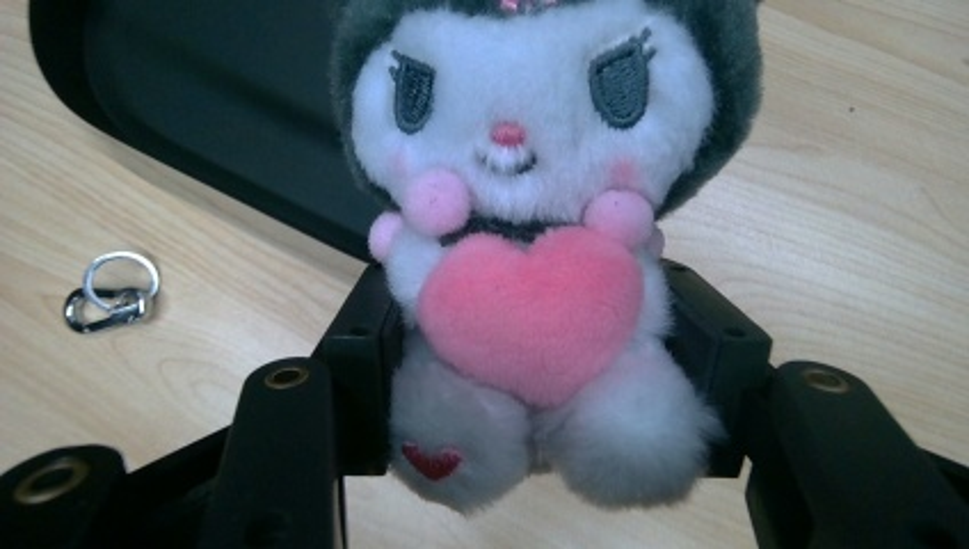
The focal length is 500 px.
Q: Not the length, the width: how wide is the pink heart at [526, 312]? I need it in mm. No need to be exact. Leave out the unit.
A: 30
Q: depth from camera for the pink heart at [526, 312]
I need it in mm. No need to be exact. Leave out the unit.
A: 72
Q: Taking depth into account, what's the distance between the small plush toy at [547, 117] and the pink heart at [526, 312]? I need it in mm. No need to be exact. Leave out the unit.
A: 28
